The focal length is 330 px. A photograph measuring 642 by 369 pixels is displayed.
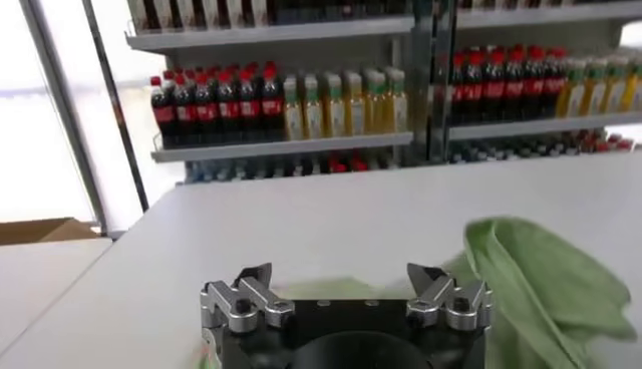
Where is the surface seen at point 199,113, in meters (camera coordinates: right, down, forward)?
(-0.397, -0.248, 1.077)

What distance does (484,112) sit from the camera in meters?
1.149

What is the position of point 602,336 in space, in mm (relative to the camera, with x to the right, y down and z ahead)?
(220, 114, 257)

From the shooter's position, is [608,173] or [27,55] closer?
[608,173]

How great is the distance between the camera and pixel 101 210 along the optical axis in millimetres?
1860

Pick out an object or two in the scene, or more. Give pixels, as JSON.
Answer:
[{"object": "shirt", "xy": [542, 276]}]

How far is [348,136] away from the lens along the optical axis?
3.708ft

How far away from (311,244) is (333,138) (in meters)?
0.739

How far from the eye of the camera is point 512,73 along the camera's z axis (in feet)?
3.612

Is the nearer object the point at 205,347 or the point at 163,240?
the point at 205,347

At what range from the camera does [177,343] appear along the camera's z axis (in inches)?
11.26

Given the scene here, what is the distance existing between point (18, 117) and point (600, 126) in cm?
258.8

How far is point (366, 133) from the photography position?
3.744 feet

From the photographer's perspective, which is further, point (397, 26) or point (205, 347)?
point (397, 26)

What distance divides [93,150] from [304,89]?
4.299 feet

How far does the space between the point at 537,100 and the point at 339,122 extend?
0.689 metres

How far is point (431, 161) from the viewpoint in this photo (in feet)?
3.475

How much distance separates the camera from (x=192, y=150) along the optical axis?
1.101 m
